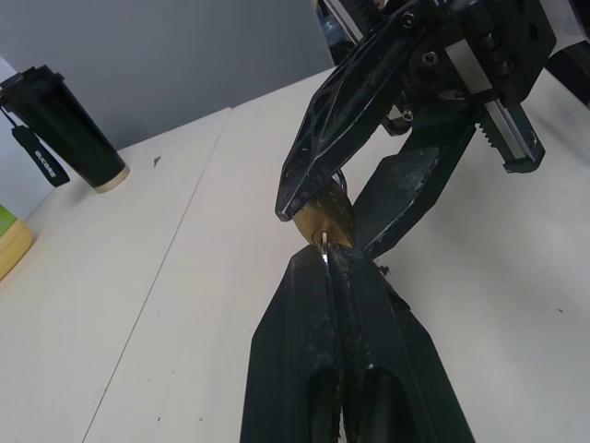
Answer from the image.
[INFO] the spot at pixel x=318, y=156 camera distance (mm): 101
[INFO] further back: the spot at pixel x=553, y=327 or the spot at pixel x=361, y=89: spot at pixel x=553, y=327
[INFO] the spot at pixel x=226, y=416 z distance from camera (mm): 215
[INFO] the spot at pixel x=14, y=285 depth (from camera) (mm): 482
